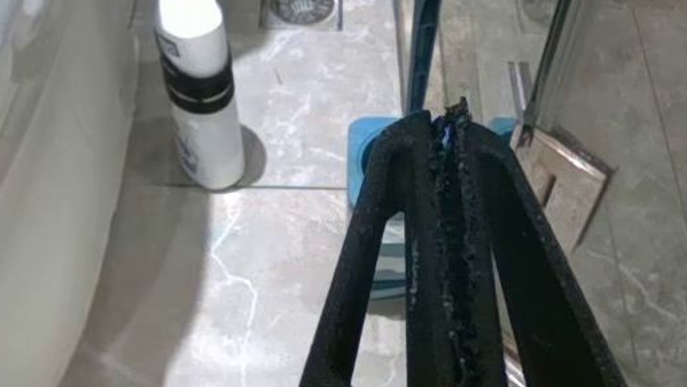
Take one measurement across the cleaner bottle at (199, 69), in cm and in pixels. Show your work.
True size ~ 6.1 cm
Edges: (163, 76), (231, 64)
Size in pixels = sqrt((231 - 163)**2 + (76 - 64)**2) = 69 px
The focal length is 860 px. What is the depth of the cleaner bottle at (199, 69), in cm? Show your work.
Distance from the camera = focal length * true size / size in pixels = 860 * 6.1 / 69 = 76.0 cm
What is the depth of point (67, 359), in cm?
75.8
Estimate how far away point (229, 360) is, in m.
0.79
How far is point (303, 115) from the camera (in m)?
0.96
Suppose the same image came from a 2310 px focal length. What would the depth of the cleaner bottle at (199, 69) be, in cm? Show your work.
Distance from the camera = focal length * true size / size in pixels = 2310 * 6.1 / 69 = 204.2 cm
